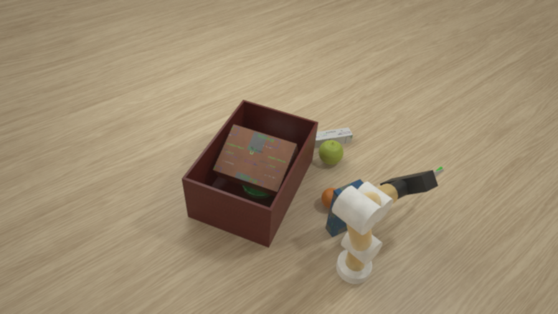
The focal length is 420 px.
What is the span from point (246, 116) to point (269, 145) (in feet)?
0.68

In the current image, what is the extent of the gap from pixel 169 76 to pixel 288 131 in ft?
2.10

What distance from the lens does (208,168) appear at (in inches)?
49.73

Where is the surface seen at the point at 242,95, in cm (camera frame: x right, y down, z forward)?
(-14.4, -24.2, 167.3)

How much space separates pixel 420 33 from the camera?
6.891 feet

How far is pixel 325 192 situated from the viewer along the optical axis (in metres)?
1.28

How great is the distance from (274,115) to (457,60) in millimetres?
1061

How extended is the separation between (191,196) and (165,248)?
0.16 m

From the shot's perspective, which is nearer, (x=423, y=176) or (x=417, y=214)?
(x=423, y=176)

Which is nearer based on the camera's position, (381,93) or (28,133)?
(28,133)

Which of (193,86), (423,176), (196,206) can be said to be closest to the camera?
(423,176)

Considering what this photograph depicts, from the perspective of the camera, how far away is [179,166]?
1.39m

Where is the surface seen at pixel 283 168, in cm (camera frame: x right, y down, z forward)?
(1.3, 3.3, 121.9)

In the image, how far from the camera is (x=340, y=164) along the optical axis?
4.704 feet

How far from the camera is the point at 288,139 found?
1.41 metres

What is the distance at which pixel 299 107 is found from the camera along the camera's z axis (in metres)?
1.64

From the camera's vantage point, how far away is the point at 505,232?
1271 mm

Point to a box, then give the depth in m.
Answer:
[256,160], 1.238 m
